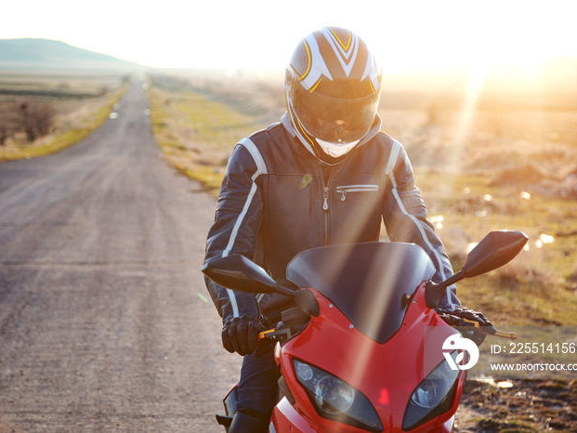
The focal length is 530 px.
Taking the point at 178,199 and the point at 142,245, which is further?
the point at 178,199

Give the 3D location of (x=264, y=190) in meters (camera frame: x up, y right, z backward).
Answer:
(0.12, -0.12, -2.54)

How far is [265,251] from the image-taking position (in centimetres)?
263

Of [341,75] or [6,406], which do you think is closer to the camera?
[341,75]

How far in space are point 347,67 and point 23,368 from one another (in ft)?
12.7

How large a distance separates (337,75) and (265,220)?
0.76m

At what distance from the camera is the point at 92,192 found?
14929mm

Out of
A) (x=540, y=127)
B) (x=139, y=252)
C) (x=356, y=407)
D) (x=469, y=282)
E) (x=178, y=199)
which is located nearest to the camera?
(x=356, y=407)

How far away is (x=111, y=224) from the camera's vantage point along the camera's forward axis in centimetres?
1079

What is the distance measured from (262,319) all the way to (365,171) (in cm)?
92

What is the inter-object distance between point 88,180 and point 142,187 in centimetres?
237

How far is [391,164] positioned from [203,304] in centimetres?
429

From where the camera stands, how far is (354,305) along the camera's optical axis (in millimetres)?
1679

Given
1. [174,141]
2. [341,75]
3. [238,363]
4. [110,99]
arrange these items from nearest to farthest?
[341,75], [238,363], [174,141], [110,99]

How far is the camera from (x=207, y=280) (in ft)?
8.27

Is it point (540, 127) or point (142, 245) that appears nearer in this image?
point (142, 245)

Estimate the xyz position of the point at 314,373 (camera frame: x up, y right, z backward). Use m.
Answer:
(-0.48, 0.08, -1.63)

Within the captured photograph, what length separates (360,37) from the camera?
7.93 ft

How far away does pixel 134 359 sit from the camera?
15.7ft

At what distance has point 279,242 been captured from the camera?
2.53m

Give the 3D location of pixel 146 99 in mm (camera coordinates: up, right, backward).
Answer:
(16485, -20099, -74701)

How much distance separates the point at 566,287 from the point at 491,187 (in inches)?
461

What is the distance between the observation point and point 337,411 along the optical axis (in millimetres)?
1570
